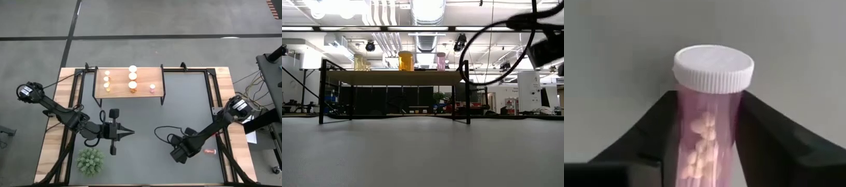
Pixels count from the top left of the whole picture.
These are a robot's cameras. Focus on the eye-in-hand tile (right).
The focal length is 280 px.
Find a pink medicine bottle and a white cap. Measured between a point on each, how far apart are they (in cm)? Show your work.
Pink medicine bottle: at (707, 111), depth: about 9.1 cm
White cap: at (712, 68), depth: about 8.9 cm
Offset across the image: about 1.4 cm
Depth offset = 9.1 - 8.9 = 0.2 cm
Straight-line distance = sqrt(offset across the image^2 + depth offset^2) = sqrt(1.4^2 + 0.2^2) = 1.4 cm
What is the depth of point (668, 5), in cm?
10.4
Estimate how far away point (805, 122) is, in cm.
12.1
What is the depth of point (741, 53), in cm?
10.3
